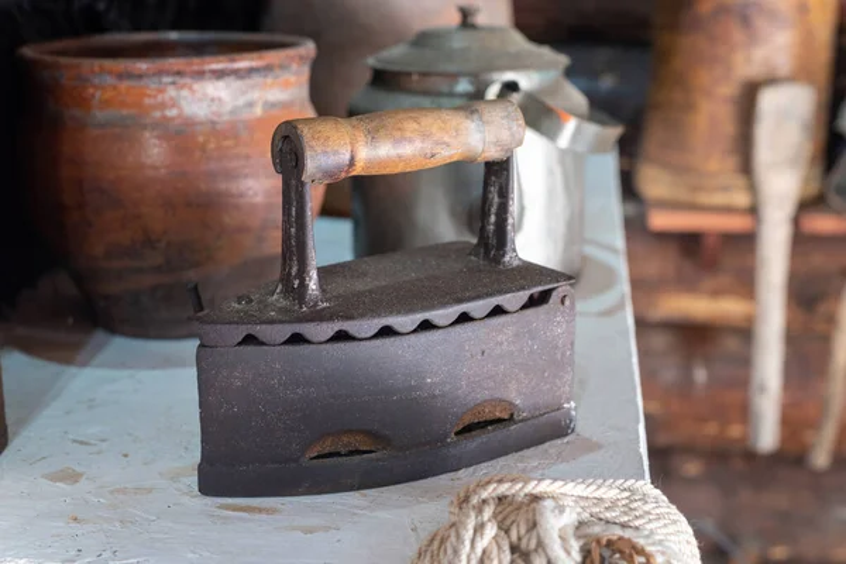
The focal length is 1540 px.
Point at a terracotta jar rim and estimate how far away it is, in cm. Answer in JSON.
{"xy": [168, 48], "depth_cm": 116.2}
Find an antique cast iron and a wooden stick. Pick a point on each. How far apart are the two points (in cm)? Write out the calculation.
Antique cast iron: at (385, 329), depth ≈ 87.6 cm
Wooden stick: at (774, 244), depth ≈ 157.2 cm
Difference across the image ≈ 38.6 cm
Depth difference = 157.2 - 87.6 = 69.6 cm
Straight-line distance = √(difference across the image² + depth difference²) = √(38.6² + 69.6²) = 79.6 cm
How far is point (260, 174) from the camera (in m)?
1.045
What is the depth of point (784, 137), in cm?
153.1
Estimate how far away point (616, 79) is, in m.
1.787
